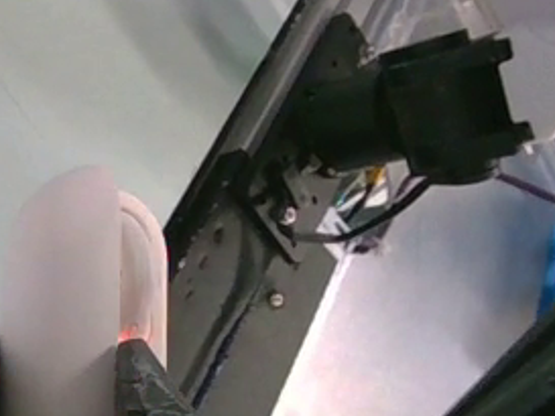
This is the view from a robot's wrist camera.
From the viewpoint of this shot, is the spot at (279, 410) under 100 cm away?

Yes.

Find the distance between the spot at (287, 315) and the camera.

59 cm.

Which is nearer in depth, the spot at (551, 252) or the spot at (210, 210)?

The spot at (210, 210).

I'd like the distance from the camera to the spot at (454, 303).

77 cm.

